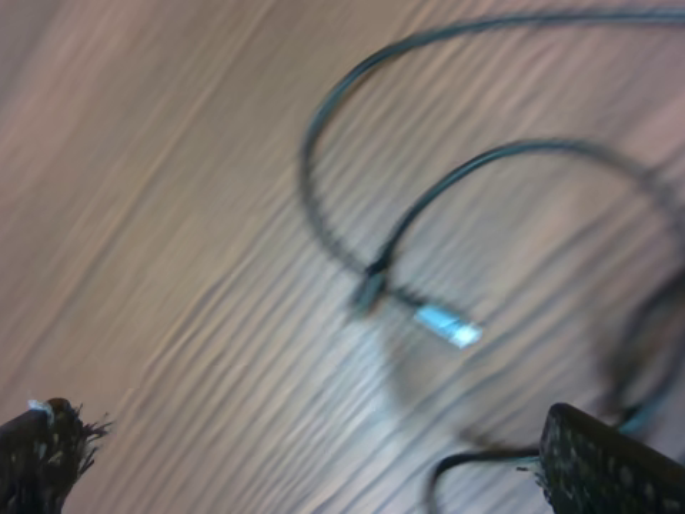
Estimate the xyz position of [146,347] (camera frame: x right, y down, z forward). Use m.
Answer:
(-0.124, 0.057, 0.286)

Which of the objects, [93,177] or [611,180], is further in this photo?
[93,177]

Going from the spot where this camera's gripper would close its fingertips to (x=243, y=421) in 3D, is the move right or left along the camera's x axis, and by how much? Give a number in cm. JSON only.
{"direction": "left", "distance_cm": 5.1}

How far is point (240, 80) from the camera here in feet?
0.93

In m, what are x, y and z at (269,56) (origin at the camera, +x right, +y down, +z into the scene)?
(-0.045, -0.122, 0.278)

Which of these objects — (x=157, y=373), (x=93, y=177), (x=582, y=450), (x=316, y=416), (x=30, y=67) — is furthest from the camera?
(x=30, y=67)

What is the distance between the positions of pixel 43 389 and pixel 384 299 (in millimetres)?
251

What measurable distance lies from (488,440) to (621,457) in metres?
0.16

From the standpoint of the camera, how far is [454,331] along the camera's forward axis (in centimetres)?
22.7

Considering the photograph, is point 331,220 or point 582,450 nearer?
point 582,450

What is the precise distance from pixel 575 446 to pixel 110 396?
288 millimetres

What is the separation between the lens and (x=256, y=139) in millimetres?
275

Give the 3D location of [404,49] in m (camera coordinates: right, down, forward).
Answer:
(0.033, -0.112, 0.250)

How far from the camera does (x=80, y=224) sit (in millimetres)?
315

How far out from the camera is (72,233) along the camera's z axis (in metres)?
0.32

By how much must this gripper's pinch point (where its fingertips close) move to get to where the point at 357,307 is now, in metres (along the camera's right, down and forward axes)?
(0.013, -0.008, 0.150)

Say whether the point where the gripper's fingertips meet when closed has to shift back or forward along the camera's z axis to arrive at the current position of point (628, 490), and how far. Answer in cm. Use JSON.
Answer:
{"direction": "back", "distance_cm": 2.2}

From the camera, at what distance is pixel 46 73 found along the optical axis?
13.43 inches

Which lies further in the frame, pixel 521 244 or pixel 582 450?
pixel 521 244

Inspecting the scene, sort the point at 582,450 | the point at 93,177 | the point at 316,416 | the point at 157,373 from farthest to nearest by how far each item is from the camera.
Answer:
the point at 93,177 > the point at 157,373 > the point at 316,416 > the point at 582,450

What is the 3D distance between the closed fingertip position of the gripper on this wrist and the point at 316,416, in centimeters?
16.0

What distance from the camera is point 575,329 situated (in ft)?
0.69

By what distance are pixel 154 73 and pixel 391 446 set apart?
10.88 inches

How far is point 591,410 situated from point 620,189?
0.323ft

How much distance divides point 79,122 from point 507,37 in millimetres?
289

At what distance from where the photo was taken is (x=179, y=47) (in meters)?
0.30

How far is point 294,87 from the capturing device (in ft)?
0.89
